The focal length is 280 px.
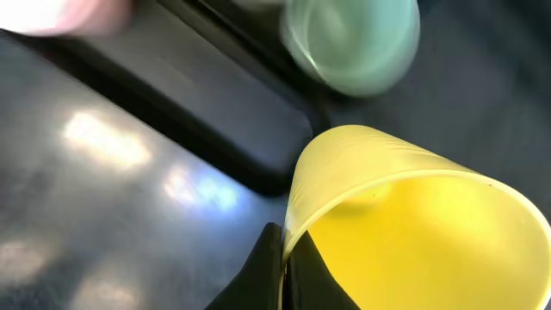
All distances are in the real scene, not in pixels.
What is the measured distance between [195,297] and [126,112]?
19.4 cm

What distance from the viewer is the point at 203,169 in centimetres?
25.7

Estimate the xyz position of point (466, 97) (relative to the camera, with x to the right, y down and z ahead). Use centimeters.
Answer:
(20.6, -6.1, 28.9)

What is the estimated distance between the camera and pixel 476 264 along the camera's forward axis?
0.105 meters

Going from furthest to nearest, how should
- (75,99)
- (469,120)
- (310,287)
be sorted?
(469,120), (75,99), (310,287)

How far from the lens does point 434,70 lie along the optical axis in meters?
0.274

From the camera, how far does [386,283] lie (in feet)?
0.398

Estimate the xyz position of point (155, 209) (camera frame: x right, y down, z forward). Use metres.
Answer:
(-0.105, 0.050, 0.257)

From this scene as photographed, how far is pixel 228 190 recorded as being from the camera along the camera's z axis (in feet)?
0.874

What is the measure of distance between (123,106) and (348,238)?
7.98 inches

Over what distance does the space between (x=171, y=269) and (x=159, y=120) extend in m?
0.146

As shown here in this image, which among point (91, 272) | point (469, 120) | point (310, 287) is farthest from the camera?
point (469, 120)

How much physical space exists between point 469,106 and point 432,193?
226 millimetres

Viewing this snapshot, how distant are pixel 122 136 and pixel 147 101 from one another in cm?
3.7

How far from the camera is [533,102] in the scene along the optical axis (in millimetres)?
307

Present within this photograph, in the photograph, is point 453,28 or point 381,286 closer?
point 381,286

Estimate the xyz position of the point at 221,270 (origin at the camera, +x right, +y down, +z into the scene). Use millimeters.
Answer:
(-49, 118, 286)

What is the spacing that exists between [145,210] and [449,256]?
23.6 centimetres

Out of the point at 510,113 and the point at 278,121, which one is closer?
the point at 278,121

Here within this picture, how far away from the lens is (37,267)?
0.249 meters

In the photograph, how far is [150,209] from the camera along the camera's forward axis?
0.256 meters

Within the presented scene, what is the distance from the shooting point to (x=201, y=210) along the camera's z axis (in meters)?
0.266

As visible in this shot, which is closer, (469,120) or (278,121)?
(278,121)
